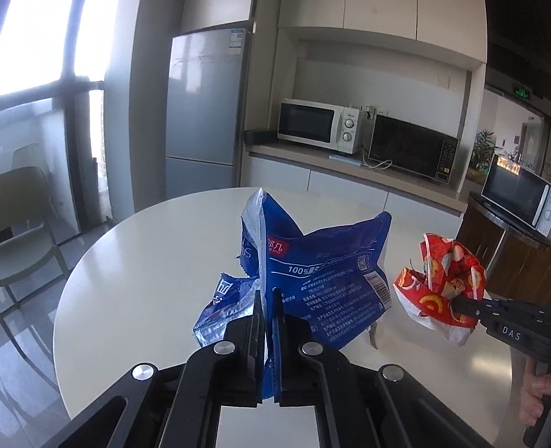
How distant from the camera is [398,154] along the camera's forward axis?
1136 mm

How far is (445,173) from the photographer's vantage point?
105.2 cm

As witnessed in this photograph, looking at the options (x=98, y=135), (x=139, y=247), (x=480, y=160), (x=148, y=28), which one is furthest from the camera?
(x=98, y=135)

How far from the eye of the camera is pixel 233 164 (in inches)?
52.94

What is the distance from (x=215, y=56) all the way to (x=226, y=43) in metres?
0.093

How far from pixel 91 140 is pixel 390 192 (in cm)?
199.3

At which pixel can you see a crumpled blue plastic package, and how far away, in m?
[322,277], 0.149 m

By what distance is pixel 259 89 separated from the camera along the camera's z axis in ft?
4.260

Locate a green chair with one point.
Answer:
[11, 227]

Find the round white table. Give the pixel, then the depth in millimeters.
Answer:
(146, 261), 375 millimeters

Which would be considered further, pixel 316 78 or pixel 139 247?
pixel 316 78

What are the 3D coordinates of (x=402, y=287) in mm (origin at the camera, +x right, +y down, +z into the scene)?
(141, 69, 256)

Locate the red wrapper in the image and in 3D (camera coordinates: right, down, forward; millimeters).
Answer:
(439, 282), at (173, 59, 227)

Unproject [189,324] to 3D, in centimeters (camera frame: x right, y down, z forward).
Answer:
(-10.2, 11.9, 27.8)

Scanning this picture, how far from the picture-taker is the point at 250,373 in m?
0.071

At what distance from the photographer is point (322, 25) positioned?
1.087 metres

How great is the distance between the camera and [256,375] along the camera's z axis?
0.071 metres

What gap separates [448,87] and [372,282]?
166.5 centimetres

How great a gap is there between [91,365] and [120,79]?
5.532 ft

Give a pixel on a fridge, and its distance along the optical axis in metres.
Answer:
(204, 113), 1.274 metres

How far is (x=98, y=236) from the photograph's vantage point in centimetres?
163.1

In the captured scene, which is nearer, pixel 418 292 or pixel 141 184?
pixel 418 292
